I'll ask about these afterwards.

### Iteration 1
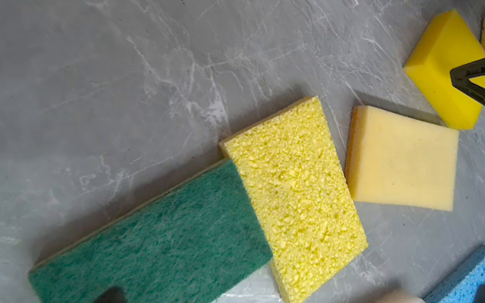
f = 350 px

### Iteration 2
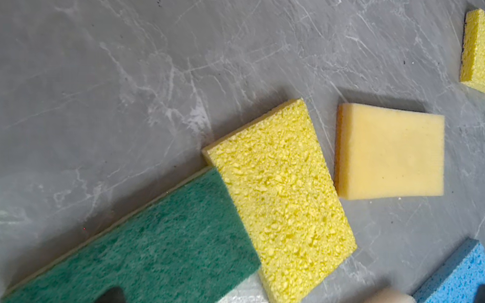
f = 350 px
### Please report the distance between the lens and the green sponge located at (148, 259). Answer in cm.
21.1cm, roughly.

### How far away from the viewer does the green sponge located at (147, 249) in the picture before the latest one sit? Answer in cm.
Approximately 21.5cm.

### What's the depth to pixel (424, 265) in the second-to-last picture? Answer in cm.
The camera is 31.8cm from pixel (424, 265) in the second-to-last picture.

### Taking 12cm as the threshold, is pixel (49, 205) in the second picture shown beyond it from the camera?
Yes.

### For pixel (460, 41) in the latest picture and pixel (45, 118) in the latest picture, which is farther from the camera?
Looks like pixel (460, 41) in the latest picture.

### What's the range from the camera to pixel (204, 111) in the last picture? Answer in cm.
Maybe 23.8cm.

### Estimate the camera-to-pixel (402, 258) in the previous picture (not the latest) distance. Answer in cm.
It's 30.8cm away.

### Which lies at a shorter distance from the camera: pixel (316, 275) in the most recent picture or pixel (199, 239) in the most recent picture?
pixel (199, 239) in the most recent picture

